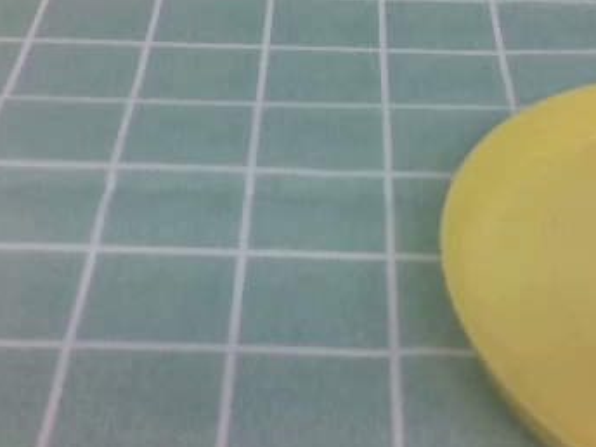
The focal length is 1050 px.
> is point column 30, row 399 more distant from the lens than point column 418, row 161
[a] No
[b] Yes
[a]
> Which one's nearer, point column 6, row 77 or point column 26, row 219?
[a] point column 26, row 219
[b] point column 6, row 77
[a]
> Depth-wise, which is further back, point column 316, row 4 or point column 75, row 357?
[a] point column 75, row 357
[b] point column 316, row 4
[b]
